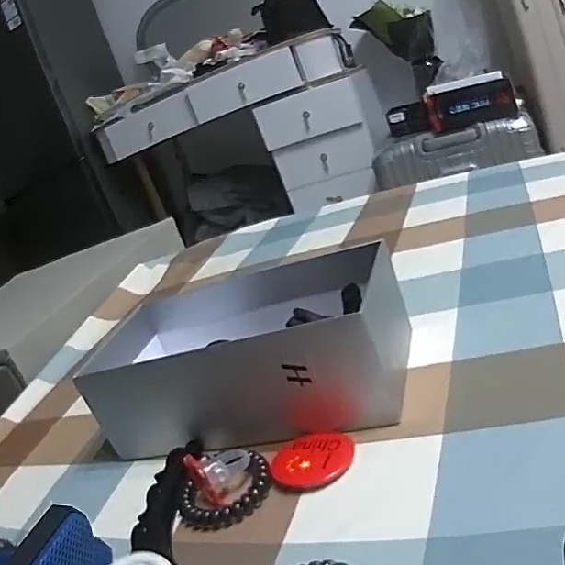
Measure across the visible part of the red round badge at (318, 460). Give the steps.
True size: about 4.1 cm
Opposite edges: (270, 468), (354, 455)
Apparent size = sqrt((354 - 270)^2 + (468 - 455)^2) = 85 px
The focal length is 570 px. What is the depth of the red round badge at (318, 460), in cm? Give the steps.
Depth = focal length * true size / apparent size = 570 * 4.1 / 85 = 27.5 cm
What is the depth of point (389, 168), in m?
1.500
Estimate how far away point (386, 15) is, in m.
1.637
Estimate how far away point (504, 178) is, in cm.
58.4
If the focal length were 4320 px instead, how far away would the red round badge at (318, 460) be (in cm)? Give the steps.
Depth = focal length * true size / apparent size = 4320 * 4.1 / 85 = 208.4 cm
